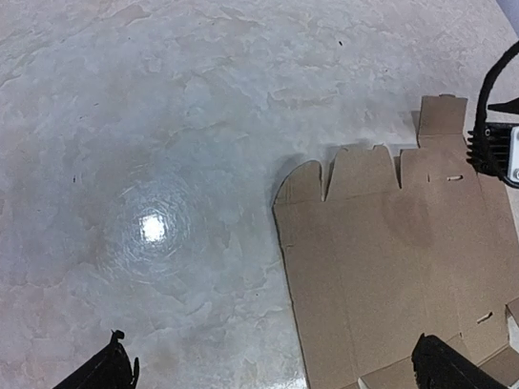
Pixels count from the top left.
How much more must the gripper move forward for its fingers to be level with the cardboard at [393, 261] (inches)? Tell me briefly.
Around 7.4 in forward.
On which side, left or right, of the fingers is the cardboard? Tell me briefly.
Right, as far as I can tell.
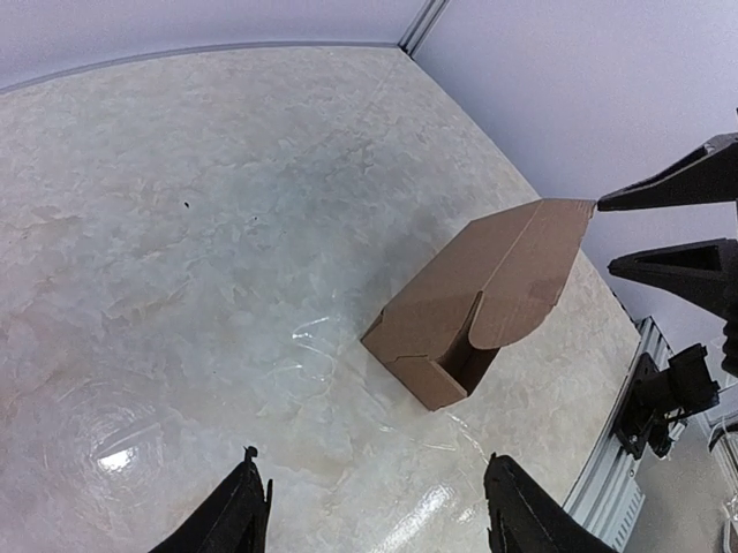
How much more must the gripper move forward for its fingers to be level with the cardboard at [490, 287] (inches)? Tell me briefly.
Around 6.5 in forward.
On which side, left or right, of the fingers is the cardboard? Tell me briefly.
Right, as far as I can tell.
